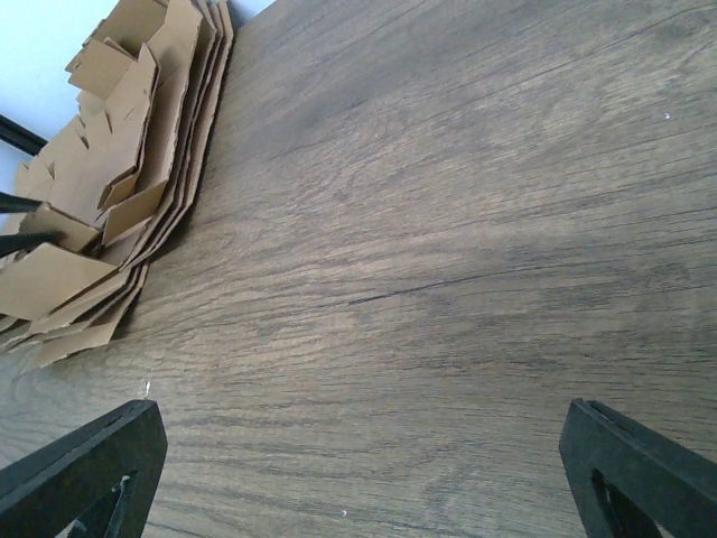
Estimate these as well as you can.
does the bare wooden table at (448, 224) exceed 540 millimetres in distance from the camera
Nope.

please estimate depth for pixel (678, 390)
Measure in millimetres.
About 141 millimetres.

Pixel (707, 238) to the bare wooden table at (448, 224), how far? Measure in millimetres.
About 105 millimetres.

